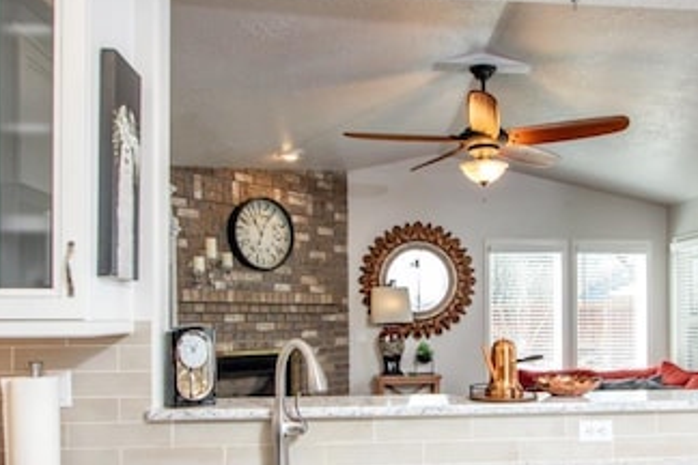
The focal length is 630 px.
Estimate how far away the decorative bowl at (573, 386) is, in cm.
202.1
